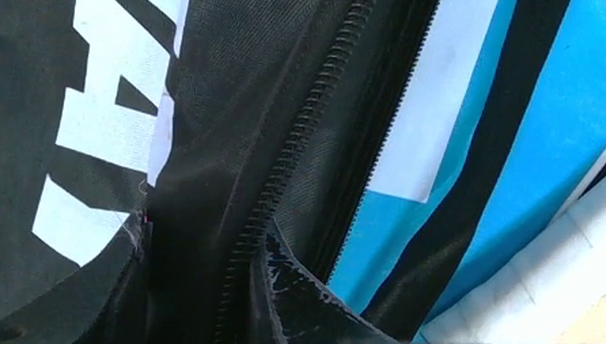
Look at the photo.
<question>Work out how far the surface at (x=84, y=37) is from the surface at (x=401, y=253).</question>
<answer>Best guess: 129 millimeters.</answer>
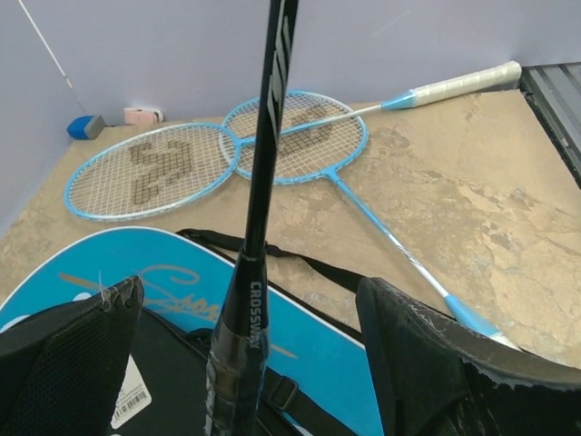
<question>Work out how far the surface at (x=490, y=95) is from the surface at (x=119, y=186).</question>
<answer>Best guess: 535 millimeters.</answer>
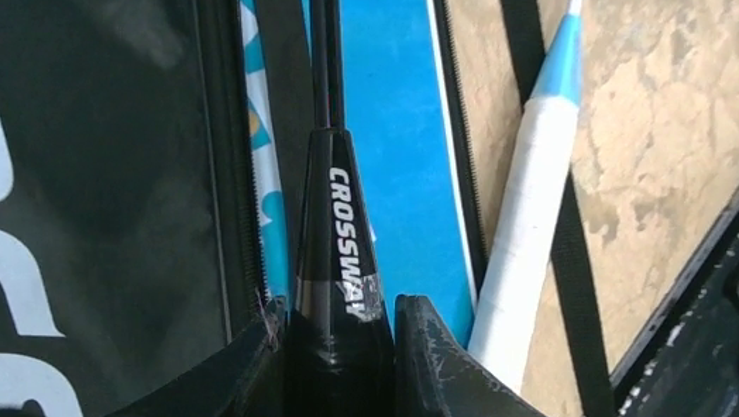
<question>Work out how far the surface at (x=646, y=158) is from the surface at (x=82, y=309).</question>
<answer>Best guess: 292 millimeters.</answer>
